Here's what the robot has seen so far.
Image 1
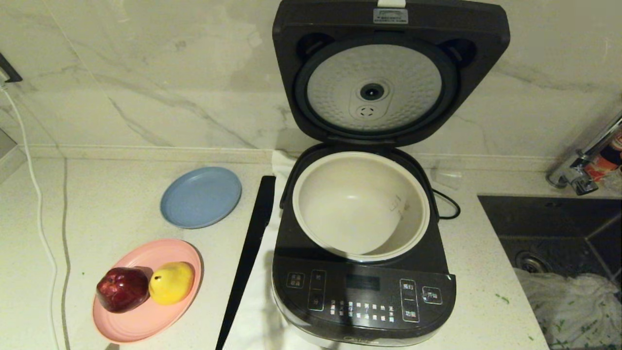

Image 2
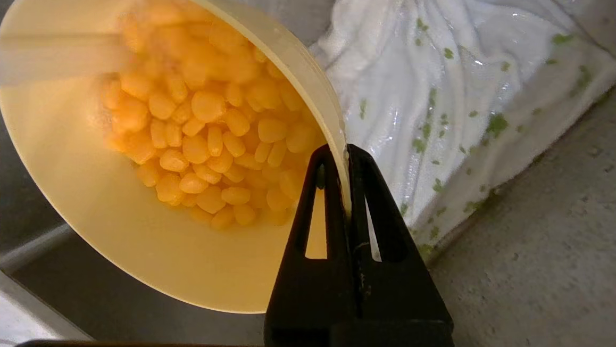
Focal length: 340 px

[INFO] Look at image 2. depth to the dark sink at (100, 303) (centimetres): 38.7
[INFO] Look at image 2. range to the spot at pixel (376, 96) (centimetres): 36.4
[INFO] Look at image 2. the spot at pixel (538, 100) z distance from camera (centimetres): 32.6
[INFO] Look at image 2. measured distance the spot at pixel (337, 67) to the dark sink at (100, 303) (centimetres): 37.0
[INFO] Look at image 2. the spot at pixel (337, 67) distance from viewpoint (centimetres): 35.9
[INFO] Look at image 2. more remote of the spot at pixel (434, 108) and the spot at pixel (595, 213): spot at pixel (434, 108)
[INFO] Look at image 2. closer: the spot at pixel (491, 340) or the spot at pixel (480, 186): spot at pixel (491, 340)
